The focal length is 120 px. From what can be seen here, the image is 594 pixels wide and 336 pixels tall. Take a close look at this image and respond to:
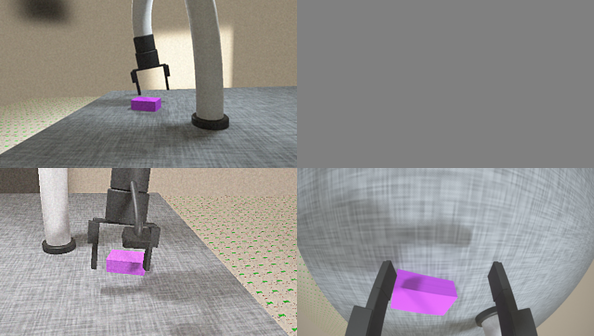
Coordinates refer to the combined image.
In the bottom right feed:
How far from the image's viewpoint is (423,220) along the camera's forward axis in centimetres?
13.9

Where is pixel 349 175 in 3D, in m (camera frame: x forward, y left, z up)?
(0.092, 0.109, 0.087)

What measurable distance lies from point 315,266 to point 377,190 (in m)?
0.201

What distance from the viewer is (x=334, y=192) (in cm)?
9.7

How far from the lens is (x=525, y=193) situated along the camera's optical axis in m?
0.134

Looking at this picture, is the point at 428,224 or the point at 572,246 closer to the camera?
the point at 428,224

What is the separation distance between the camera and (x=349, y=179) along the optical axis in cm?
9.5

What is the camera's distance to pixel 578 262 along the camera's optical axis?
0.932ft

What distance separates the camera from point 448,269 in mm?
186

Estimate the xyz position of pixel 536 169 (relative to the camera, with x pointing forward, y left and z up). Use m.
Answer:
(0.114, -0.127, 0.117)

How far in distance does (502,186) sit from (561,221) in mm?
173

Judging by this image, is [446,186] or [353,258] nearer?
[446,186]

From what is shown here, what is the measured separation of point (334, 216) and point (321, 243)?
60 millimetres

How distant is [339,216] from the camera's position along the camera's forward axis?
0.114 meters

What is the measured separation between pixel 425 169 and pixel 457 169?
34mm

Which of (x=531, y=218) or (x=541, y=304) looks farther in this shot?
(x=541, y=304)

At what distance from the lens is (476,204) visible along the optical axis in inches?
5.39
